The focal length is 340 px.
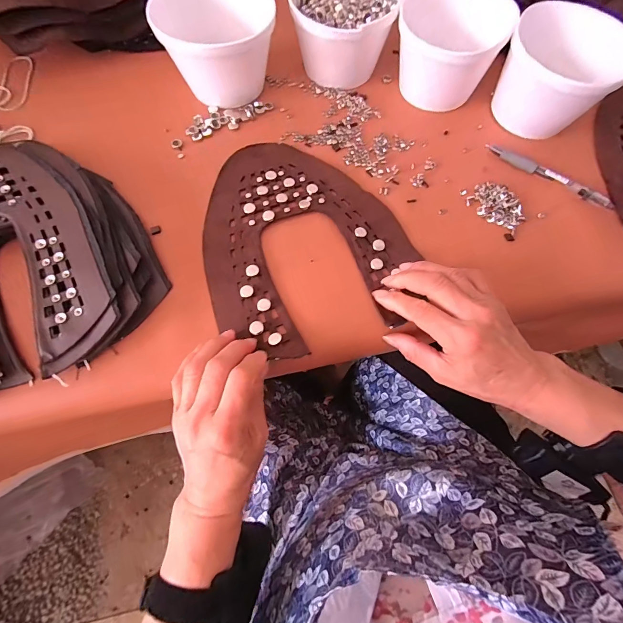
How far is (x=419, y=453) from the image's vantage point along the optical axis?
0.40m

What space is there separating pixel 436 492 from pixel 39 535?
3.562 ft

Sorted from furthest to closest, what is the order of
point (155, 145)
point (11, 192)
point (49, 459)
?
point (49, 459)
point (155, 145)
point (11, 192)

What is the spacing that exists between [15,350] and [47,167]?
6.88 inches

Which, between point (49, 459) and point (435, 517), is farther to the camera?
point (49, 459)

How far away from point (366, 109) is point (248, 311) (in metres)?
0.29

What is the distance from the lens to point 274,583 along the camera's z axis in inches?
11.26

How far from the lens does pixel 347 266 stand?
32.6 centimetres

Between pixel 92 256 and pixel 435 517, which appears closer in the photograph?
pixel 435 517

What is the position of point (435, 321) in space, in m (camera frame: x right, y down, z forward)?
(0.095, 0.008, 0.261)

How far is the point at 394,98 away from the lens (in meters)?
0.42

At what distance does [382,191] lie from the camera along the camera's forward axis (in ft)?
1.20

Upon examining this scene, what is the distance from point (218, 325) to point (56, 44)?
414 millimetres

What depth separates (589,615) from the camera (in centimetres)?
16.0

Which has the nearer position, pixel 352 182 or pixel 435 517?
pixel 435 517

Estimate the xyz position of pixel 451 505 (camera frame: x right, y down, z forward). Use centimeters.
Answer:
(10.4, 14.5, 25.5)

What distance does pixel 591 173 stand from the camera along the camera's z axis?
0.39m

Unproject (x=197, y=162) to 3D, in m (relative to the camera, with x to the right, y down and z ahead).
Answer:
(-0.125, -0.162, 0.371)

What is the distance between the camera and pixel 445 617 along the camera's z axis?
0.615 ft

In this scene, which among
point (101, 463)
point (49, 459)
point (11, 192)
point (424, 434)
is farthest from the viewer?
point (101, 463)

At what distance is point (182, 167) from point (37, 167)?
0.13 meters

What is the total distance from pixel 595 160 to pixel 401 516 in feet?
1.43

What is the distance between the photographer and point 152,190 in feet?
1.17
